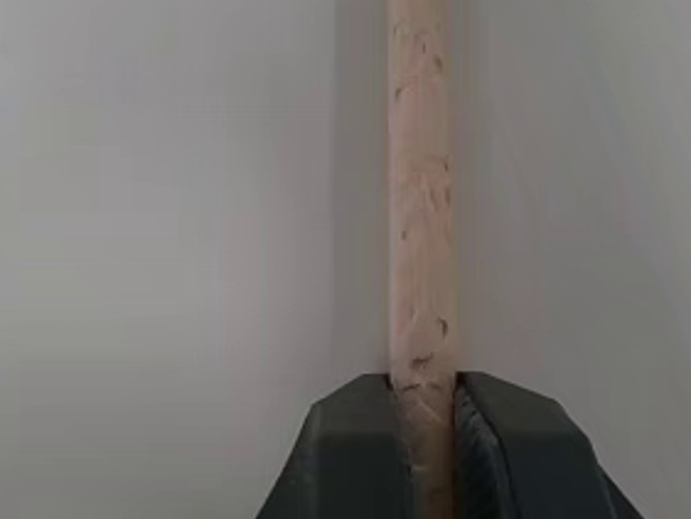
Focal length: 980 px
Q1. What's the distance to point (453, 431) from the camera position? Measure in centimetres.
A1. 9.0 centimetres

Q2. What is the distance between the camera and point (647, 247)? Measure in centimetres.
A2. 10.5 centimetres

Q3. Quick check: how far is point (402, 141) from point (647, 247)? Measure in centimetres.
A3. 2.9 centimetres

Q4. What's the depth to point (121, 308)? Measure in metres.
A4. 0.106 metres

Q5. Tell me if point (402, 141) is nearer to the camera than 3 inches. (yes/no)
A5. No

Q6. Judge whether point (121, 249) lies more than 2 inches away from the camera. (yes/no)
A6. Yes

